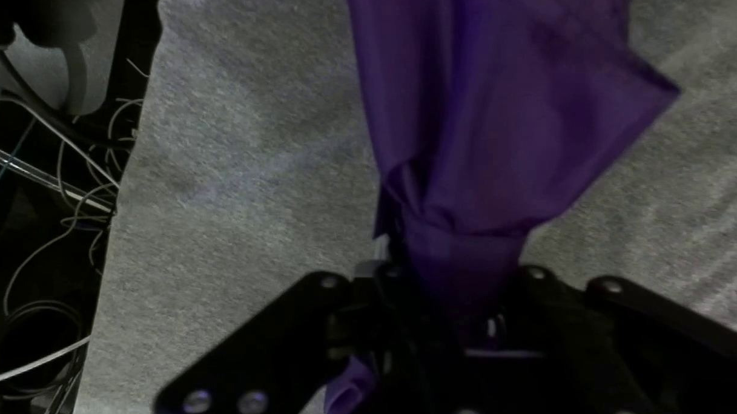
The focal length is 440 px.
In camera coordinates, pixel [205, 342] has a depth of 31.0cm.
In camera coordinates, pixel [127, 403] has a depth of 33.3cm.
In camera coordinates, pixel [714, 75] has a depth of 22.8cm.
